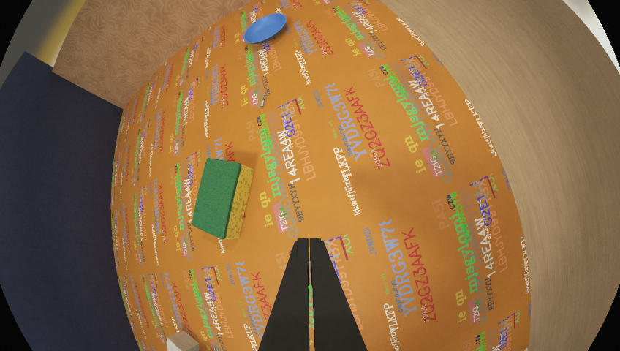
What distance separates the sponge at <222, 198> from the camera? Reply in plain English. About 22.6 centimetres from the camera.
How far does the bowl at <265, 28> lie from the point of view of this shot? Reply in plain English. Depth: 32.8 centimetres.
what is distance of the cube at <182, 342> to the camera
Reply in plain English. Maybe 21.3 centimetres.
Where along the depth axis is the point at <188, 79>, counting from the camera? Reply in plain English. It's about 37.5 centimetres away.
What's the camera's distance to the point at <395, 99>? Reply in plain English. Approximately 22.6 centimetres.
Please compute the straight-line distance between the point at <186, 246> and the bowl at <265, 28>. Reply in plain English. About 42.5 centimetres.
